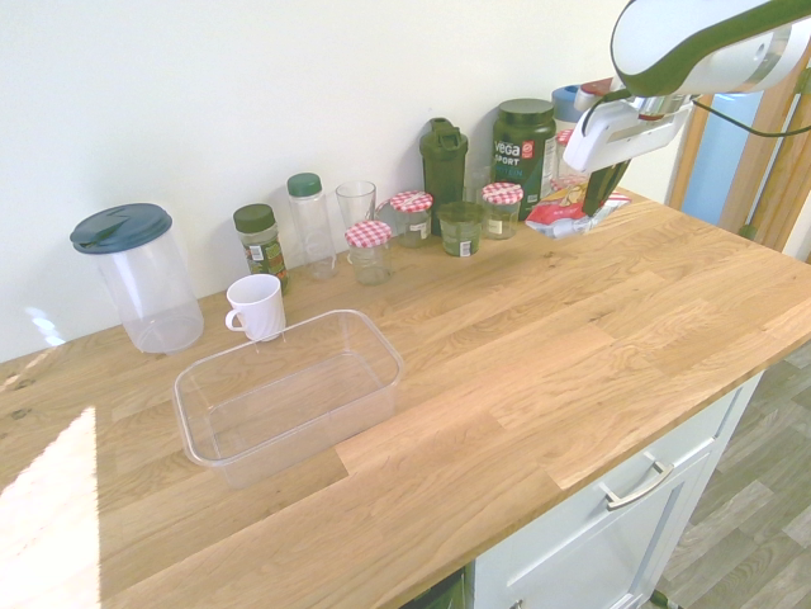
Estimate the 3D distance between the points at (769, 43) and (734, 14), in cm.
10.4
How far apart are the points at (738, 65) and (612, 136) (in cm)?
16.1
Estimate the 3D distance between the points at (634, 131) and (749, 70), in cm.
16.8
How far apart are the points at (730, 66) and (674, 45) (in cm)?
7.3
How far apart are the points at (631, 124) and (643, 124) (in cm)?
2.7
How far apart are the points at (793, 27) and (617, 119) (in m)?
0.172
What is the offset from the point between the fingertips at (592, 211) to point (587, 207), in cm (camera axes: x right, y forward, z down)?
-0.9, -0.5, -0.5
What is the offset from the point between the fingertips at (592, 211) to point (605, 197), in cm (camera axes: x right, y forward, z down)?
0.7, -3.0, -1.4
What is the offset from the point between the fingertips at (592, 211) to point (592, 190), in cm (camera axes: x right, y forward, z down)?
-1.1, -2.9, -2.4
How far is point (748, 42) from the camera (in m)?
0.443
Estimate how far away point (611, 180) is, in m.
0.692
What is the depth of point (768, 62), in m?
0.461
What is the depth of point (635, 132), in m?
0.629
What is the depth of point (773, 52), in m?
0.454
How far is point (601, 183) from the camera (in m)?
0.695
